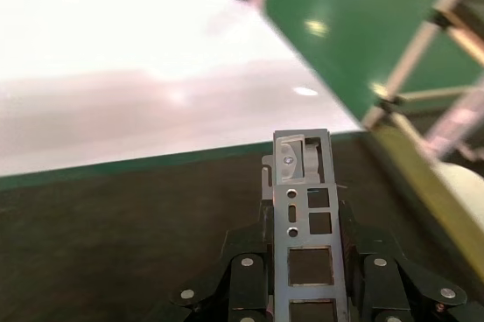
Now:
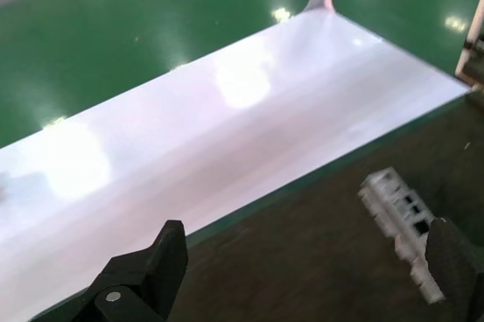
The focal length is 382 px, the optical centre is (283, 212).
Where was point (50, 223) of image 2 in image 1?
out of view
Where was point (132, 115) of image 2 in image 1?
out of view
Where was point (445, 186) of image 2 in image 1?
hidden
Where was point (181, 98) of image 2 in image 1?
[29, 26]
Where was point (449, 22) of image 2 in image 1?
[370, 84]
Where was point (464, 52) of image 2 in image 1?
[375, 107]
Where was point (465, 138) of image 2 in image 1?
[343, 178]
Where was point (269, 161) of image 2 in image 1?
[117, 139]
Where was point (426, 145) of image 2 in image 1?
hidden
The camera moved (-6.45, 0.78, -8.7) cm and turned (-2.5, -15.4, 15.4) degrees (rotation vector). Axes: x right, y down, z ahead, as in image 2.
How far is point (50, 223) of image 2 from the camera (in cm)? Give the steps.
Match in image 1: out of view, so can't triangulate
Depth ≈ 48.2 cm
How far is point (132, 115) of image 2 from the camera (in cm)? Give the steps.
Match in image 1: out of view, so can't triangulate
Depth ≈ 57.8 cm
